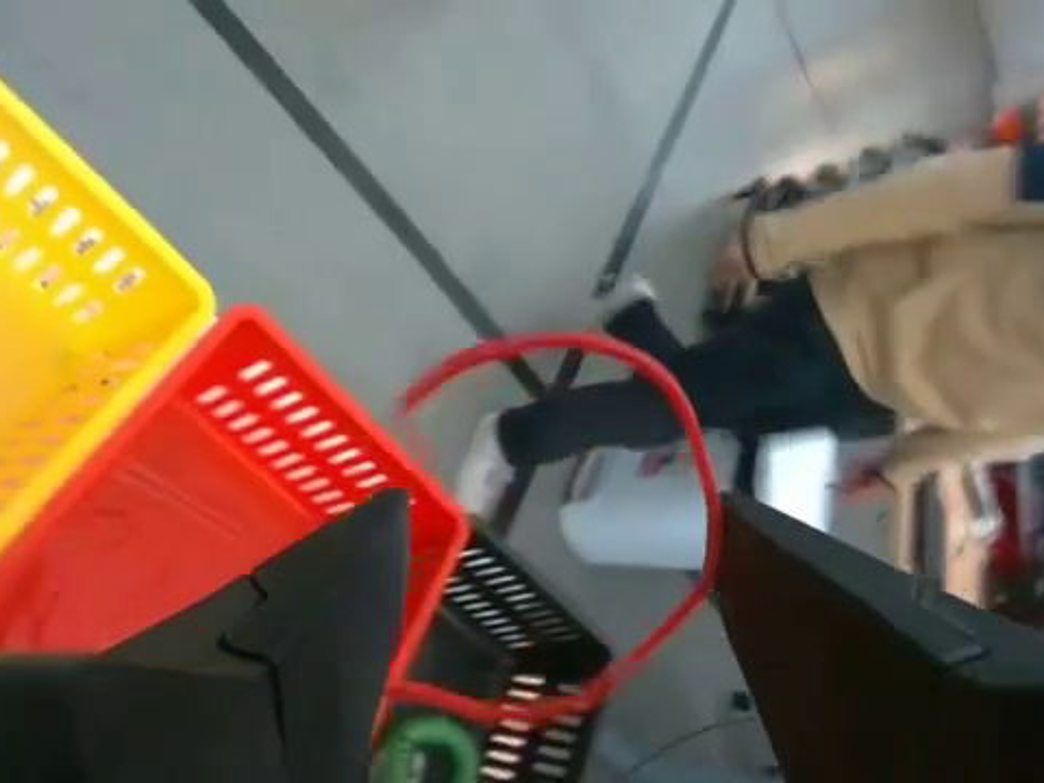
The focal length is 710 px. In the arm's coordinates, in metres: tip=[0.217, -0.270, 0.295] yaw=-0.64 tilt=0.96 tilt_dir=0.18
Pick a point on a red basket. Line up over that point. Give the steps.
Red basket: at (188, 512)
Where the gripper would land: (160, 556)
Offset right in the image ≈ 0.006 m
Offset up in the image ≈ 0.015 m
Image right, in the arm's axes = (cos(yaw), sin(yaw)) = (cos(-0.64), sin(-0.64)) = (0.802, -0.597)
Image up, in the arm's axes = (-sin(yaw), cos(yaw)) = (0.597, 0.802)
Move = offset right · image right + offset up · image up = 0.006 · (0.802, -0.597) + 0.015 · (0.597, 0.802) = (0.014, 0.008) m
New position = tip + move = (0.217, -0.270) + (0.014, 0.008) = (0.231, -0.262) m
Length of the move = √(0.014² + 0.008²) = 0.016 m
Already lined up (within 0.02 m)? 0.016 < 0.02, so yes
